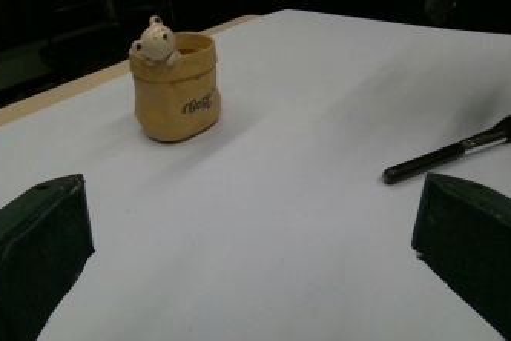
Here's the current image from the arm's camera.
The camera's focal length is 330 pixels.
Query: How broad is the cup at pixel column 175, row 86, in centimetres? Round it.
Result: Maybe 7 cm.
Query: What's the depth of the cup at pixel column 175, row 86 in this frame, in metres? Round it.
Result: Roughly 0.28 m.
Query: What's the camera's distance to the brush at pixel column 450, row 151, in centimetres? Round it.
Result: I'd estimate 26 cm.
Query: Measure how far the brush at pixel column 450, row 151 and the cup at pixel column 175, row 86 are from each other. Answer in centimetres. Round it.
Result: Straight line: 23 cm.
